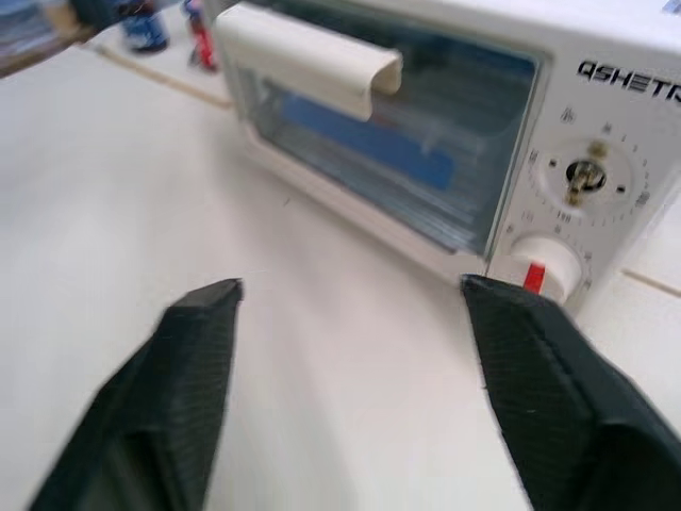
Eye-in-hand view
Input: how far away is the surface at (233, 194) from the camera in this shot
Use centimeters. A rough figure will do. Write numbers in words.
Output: Forty centimetres
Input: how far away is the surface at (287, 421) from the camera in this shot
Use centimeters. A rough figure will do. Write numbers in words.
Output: Twenty-five centimetres
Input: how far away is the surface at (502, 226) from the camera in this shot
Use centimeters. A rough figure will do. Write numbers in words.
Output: Twenty-two centimetres
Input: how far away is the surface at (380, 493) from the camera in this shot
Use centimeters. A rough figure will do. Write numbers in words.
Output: Twenty-one centimetres
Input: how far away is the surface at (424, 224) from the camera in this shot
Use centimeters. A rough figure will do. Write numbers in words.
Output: Twenty-nine centimetres
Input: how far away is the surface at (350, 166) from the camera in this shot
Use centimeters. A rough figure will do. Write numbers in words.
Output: Thirty-three centimetres
